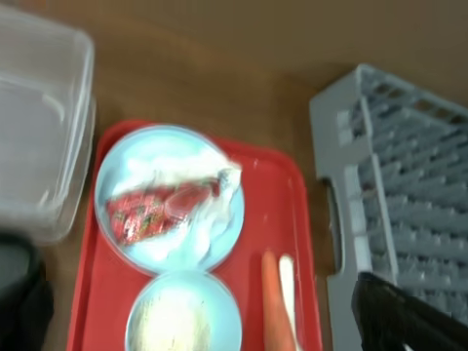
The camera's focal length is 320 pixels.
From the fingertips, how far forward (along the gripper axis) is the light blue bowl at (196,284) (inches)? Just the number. 7.6
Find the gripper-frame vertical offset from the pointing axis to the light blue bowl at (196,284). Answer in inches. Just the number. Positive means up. -7.5
